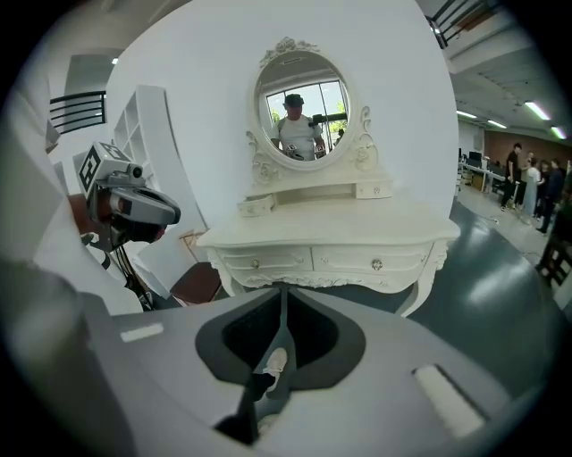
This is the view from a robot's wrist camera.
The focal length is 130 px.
**Relative to the camera, is point (385, 140) nearer than the closed drawers at (344, 260)? Return a boolean.**
false

**Which is nearest the camera out of point (274, 140) and point (364, 284)? Reply in plain English.**
Comparing how far point (274, 140) and point (364, 284) are from the camera, the nearer is point (364, 284).

**Tell me how far into the scene point (247, 137) sits, measured from the camera. Reply in plain English.**
Point (247, 137) appears at a camera distance of 0.701 m.

**What's the z-distance of point (213, 135) from the camera? Reply in plain English.**
The z-distance from the camera to point (213, 135) is 0.740 m.

**Need depth of point (331, 211) from the camera. Reply in plain English.**
The camera depth at point (331, 211) is 0.528 m.

**At what distance from the camera does point (259, 223) appear? Reply in plain English.**
From where the picture was taken, point (259, 223) is about 0.559 m away.

